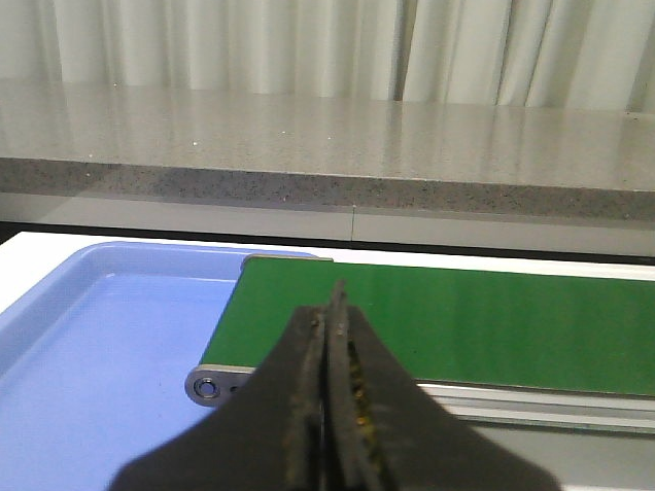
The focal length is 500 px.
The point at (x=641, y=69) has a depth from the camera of 110.7 cm.
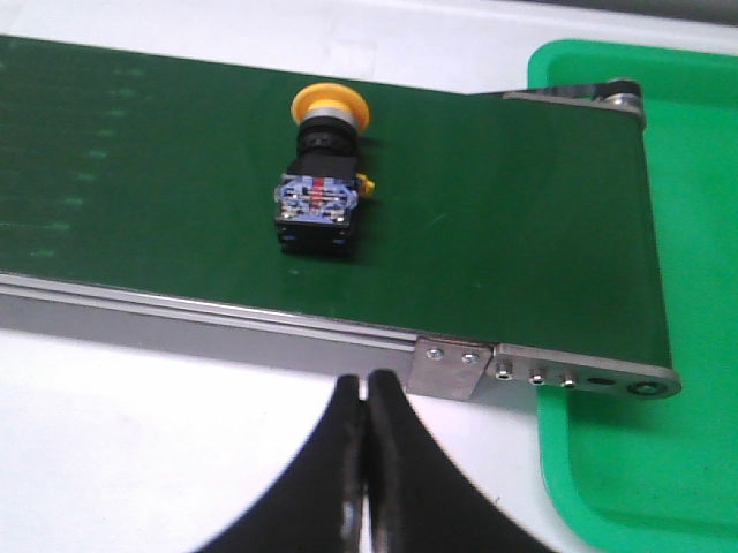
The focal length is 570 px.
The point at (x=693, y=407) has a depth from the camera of 30.5 cm.
